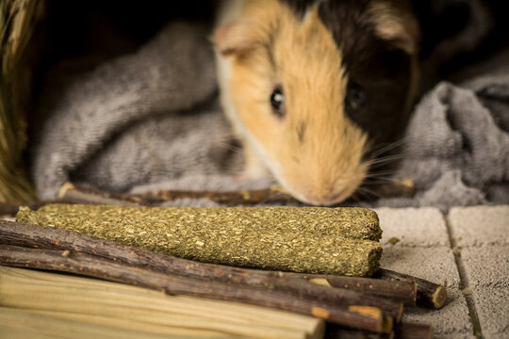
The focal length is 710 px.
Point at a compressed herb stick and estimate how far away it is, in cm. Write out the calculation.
Position in the image: (235, 235)
Endpoints: (17, 216), (379, 247)
Apparent size = √((379 - 17)² + (247 - 216)²) = 363 px
Actual size ≈ 13.0 cm
Distance from the camera = focal length · actual size / apparent size = 710 · 13.0 / 363 = 25.4 cm
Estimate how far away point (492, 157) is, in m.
0.331
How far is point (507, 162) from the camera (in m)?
0.330
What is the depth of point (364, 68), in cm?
33.3
